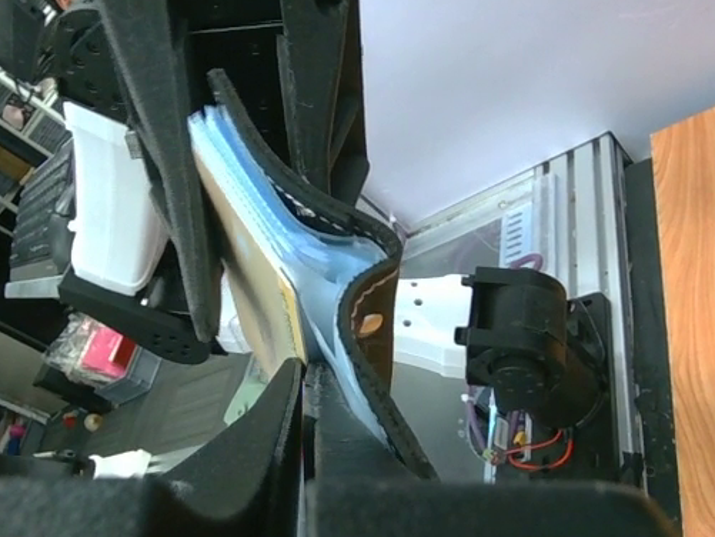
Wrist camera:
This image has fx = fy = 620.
[request] How far away does the spot at pixel column 14, row 167 sit from the point where this was shot (centimetres)?
[reply] roughly 426cm
[request] Please identify which of the spot at pixel column 404, row 470 and the spot at pixel column 590, row 440 is nearest the camera.
[reply] the spot at pixel column 404, row 470
[request] Am I right that the spot at pixel column 334, row 403 is closer to the camera than the spot at pixel column 336, row 157, or not? Write 1 for yes and 0 for no.
[reply] 1
[request] How far is the spot at pixel column 14, row 167 located from the spot at pixel column 675, row 89 (centimetres)?
[reply] roughly 459cm
[request] What's the straight distance from the spot at pixel column 682, row 10 over to the spot at pixel column 336, row 157 (centimetres)?
[reply] roughly 51cm
[request] What depth does the camera see the spot at pixel column 675, row 89 at (centimetres)?
[reply] roughly 62cm
